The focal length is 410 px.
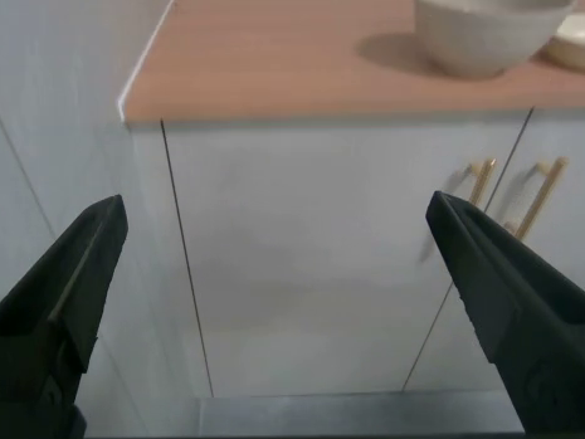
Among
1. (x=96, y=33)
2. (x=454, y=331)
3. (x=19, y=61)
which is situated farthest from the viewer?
(x=454, y=331)

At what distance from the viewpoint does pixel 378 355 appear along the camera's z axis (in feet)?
2.477

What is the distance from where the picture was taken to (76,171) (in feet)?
0.855

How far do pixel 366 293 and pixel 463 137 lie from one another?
27.2 centimetres

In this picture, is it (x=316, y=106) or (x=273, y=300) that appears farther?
(x=273, y=300)

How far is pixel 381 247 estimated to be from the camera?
552mm

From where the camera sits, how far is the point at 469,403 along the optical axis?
3.087 ft

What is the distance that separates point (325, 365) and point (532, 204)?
1.449 feet

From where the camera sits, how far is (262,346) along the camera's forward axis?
27.13 inches

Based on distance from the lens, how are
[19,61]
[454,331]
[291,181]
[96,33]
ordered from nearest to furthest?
[19,61] → [96,33] → [291,181] → [454,331]

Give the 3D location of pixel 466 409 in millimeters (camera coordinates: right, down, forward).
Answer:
(381, 421, 933)

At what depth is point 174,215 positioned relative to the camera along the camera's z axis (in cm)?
46.2

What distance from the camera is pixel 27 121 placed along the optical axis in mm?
203

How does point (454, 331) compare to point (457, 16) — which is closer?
point (457, 16)

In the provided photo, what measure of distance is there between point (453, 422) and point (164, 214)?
0.808 meters

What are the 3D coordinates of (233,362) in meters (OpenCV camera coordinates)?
(-0.107, 0.256, 0.715)

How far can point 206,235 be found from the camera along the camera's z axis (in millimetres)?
492

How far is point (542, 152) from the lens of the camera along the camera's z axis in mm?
475

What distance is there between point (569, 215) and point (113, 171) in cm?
55.1

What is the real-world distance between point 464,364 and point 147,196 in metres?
0.686

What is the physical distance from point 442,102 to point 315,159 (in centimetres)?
13.0

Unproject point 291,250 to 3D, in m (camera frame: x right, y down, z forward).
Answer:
(-0.004, 0.041, 0.534)

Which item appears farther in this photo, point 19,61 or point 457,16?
point 457,16
